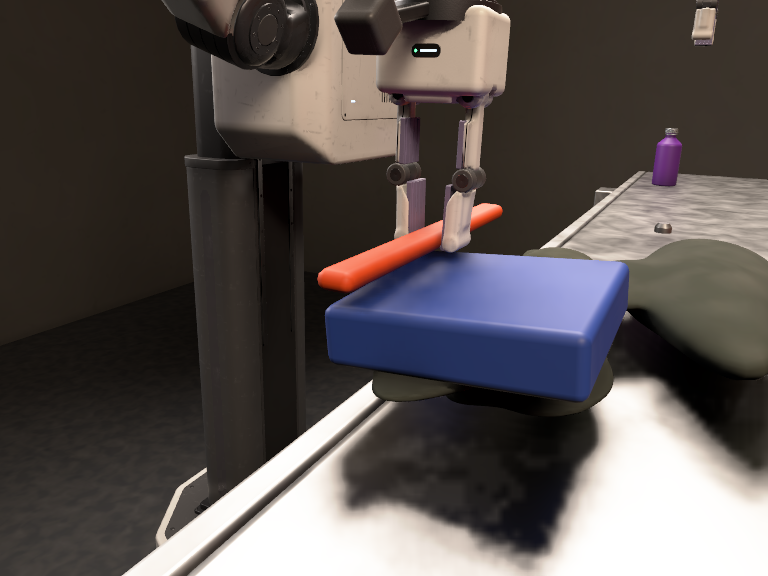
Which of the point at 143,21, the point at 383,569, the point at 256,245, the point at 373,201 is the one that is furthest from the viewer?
the point at 373,201

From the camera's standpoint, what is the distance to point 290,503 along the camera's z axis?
29.0cm

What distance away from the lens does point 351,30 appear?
31.3cm

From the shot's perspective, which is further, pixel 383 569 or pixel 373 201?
pixel 373 201

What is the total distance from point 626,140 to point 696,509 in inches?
112.75

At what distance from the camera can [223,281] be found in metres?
1.042

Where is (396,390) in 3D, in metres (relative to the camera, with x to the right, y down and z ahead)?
(0.006, 0.051, 0.314)

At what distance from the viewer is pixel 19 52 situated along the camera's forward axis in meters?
2.539

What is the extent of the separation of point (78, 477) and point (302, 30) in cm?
149.9

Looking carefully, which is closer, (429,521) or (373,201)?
(429,521)

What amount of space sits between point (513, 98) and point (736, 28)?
95.8cm

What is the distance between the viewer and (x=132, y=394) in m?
2.248

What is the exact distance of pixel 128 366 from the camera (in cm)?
247.8

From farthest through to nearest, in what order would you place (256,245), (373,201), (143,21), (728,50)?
1. (373,201)
2. (143,21)
3. (728,50)
4. (256,245)

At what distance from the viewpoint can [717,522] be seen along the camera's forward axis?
284mm

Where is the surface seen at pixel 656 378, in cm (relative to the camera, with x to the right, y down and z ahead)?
(18.8, 6.2, 43.2)

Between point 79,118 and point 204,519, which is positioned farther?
point 79,118

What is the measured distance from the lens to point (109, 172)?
300.5cm

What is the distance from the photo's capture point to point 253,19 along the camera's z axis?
0.697 metres

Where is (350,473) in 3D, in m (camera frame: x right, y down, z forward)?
(-0.017, 0.093, 0.315)

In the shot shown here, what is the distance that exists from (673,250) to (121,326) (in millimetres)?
2796

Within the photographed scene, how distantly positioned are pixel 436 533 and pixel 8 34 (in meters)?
2.904

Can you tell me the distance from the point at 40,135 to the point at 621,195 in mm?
2427
